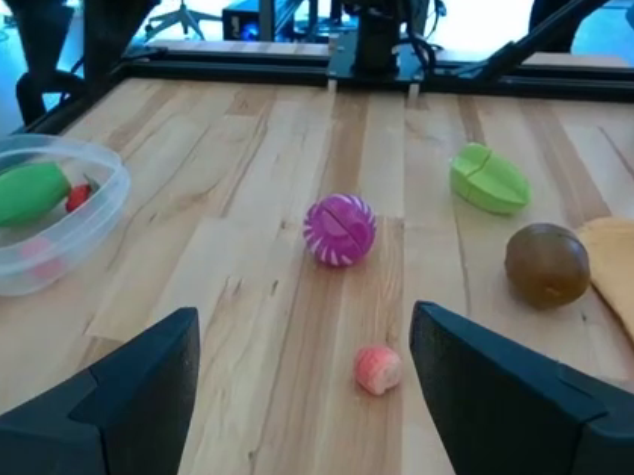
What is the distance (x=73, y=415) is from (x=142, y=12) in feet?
1.10

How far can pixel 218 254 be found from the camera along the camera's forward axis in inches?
15.52

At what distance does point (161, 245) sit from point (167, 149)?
0.577 ft

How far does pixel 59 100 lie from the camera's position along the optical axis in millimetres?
598

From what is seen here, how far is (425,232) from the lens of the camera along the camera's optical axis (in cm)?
42.9

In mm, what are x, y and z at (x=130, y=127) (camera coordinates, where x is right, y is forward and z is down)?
(-227, 576, -134)

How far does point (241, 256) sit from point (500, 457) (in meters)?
0.33

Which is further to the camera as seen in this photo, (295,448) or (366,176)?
(366,176)

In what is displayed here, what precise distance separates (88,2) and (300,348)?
263 mm

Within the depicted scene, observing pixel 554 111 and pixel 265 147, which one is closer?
pixel 265 147

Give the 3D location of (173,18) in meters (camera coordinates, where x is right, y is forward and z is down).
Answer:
(-1.030, 3.407, -1.566)

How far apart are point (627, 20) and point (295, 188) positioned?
3.60 metres

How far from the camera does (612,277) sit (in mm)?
378

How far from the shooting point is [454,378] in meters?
0.09

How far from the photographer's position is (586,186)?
0.49m

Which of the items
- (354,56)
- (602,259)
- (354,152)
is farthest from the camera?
(354,56)

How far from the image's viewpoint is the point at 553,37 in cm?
62.1

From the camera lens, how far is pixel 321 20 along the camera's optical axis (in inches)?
125.89

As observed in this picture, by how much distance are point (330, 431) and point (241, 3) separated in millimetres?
2668

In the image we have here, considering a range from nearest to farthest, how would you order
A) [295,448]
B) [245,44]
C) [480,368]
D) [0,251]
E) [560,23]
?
[480,368] < [295,448] < [0,251] < [560,23] < [245,44]

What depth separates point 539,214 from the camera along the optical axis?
455 mm

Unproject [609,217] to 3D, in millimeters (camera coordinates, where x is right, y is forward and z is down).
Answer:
(236, 430, -17)
